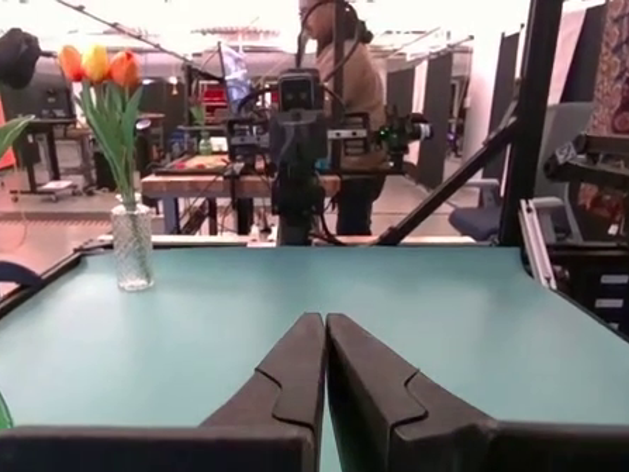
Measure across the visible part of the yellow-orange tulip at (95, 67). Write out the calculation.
Actual size ~ 4.2 cm
Edges: (95, 45), (95, 82)
Apparent size = 82 - 45 = 37 px
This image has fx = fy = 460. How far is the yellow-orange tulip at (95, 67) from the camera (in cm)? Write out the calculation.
Distance from the camera = focal length * actual size / apparent size = 460 * 4.2 / 37 = 52.2 cm
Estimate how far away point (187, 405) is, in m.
0.397
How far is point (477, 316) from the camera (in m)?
0.552
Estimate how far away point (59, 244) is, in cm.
385.2
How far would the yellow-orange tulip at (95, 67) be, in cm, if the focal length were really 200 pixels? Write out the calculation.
Distance from the camera = focal length * actual size / apparent size = 200 * 4.2 / 37 = 22.7 cm
